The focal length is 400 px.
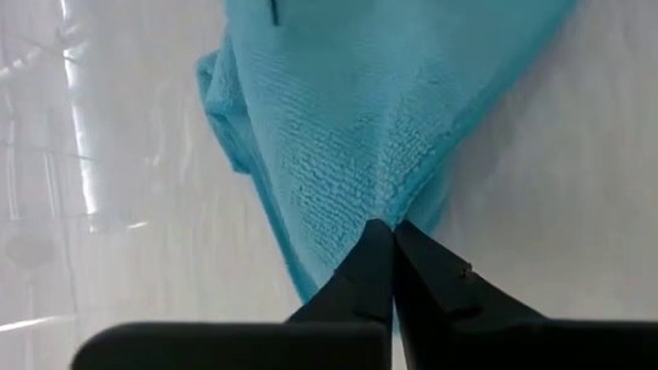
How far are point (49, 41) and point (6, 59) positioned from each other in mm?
52

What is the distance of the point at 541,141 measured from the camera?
0.182 metres

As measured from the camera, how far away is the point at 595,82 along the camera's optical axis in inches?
6.82

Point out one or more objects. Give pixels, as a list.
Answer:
- towel [373,99]

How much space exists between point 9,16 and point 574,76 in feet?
1.392

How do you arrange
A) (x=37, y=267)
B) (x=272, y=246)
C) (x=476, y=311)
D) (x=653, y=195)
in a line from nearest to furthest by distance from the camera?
(x=476, y=311) < (x=653, y=195) < (x=272, y=246) < (x=37, y=267)

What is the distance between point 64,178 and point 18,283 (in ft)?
0.314

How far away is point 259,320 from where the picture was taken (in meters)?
0.241

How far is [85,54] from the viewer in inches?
11.93

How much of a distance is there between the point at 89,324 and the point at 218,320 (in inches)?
4.42

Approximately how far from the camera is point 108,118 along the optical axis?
0.959 ft

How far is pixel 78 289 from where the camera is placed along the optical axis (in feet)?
0.984

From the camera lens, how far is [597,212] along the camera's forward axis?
0.173m

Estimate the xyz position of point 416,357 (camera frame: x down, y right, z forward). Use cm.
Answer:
(3.4, 1.7, 7.8)

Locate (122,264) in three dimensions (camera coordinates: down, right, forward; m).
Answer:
(0.055, -0.143, 0.284)

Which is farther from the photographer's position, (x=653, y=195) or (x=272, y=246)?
(x=272, y=246)

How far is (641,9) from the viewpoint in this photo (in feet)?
0.543

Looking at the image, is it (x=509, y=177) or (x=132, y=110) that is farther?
(x=132, y=110)
